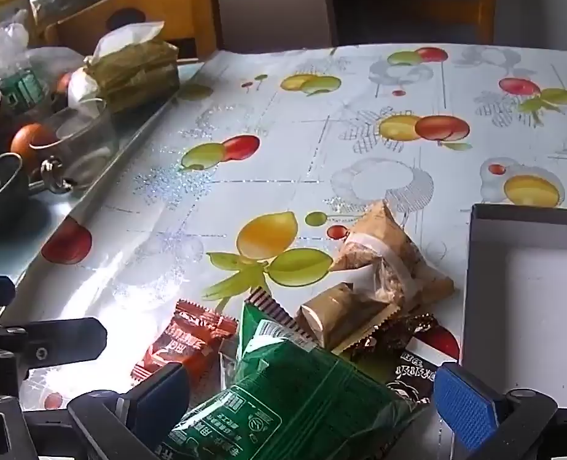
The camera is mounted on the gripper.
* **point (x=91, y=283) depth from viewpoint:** 0.392 meters
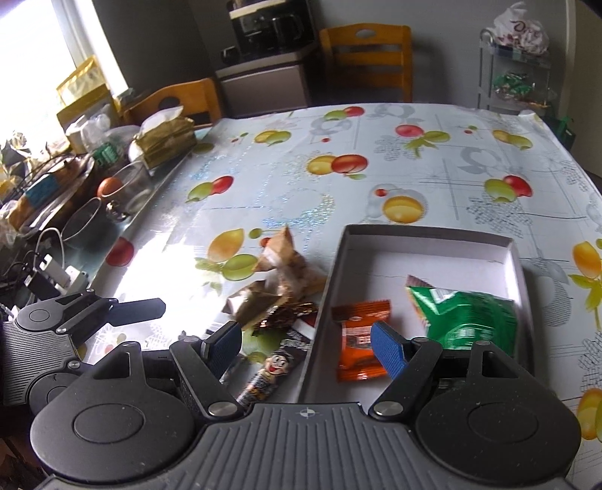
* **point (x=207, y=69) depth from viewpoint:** 1.269 meters
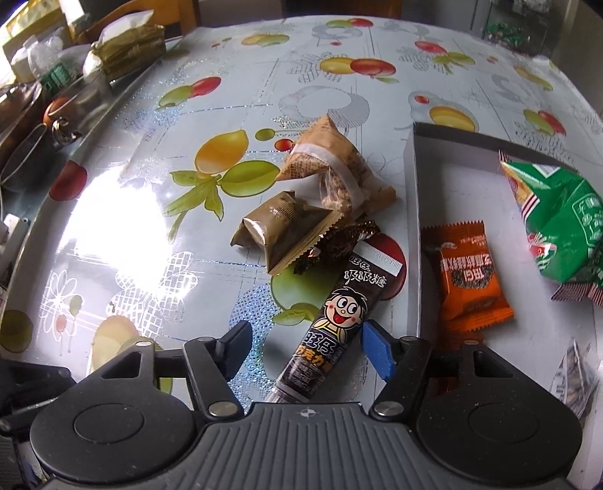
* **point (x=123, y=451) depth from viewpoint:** 0.036 meters
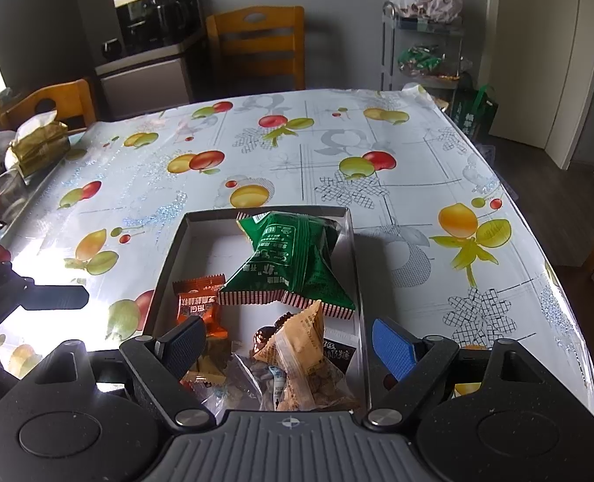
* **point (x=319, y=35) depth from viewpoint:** 1.278 meters
